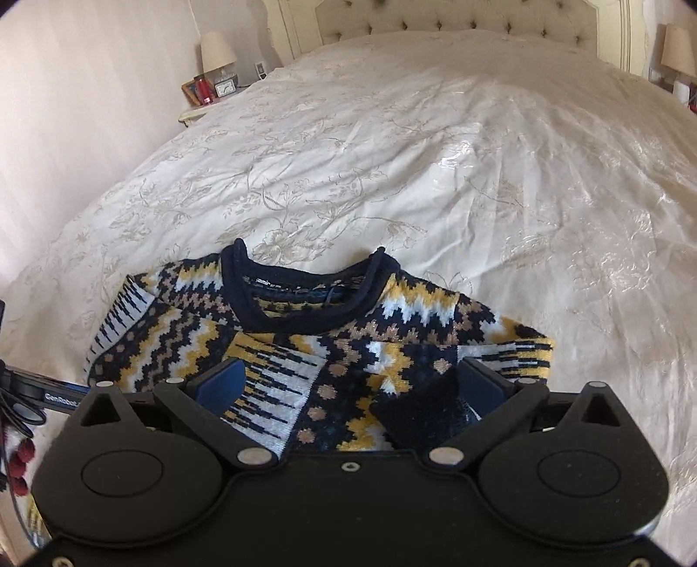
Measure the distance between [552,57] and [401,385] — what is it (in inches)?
47.44

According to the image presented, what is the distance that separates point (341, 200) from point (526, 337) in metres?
0.261

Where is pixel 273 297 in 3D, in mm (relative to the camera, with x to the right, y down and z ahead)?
(-74, 11, 298)

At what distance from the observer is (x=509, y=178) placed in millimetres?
357

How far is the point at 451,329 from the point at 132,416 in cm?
21.4

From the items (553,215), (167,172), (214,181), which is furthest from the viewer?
(167,172)

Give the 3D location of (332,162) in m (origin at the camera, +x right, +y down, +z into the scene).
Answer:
(-0.031, -0.187, 0.465)

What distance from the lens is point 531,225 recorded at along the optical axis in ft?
0.959

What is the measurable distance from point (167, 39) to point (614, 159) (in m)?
2.053

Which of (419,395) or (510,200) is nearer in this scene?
(419,395)

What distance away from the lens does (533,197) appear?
0.324 metres

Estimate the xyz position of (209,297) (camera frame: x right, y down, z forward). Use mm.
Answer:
(-144, 11, 304)

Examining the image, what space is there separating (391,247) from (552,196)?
8.35 inches

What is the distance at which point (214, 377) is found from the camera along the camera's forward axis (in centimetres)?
10.5

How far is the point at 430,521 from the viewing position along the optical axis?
40 mm

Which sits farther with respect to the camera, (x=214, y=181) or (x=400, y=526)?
(x=214, y=181)

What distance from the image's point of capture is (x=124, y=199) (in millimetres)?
547

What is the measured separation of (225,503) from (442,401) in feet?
0.572

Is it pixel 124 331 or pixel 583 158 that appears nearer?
pixel 124 331

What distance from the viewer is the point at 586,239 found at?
261 millimetres

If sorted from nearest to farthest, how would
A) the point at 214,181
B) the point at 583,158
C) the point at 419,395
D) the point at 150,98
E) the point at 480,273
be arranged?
the point at 419,395
the point at 480,273
the point at 583,158
the point at 214,181
the point at 150,98

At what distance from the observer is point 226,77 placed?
1458 millimetres

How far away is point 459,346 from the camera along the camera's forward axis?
0.220 metres
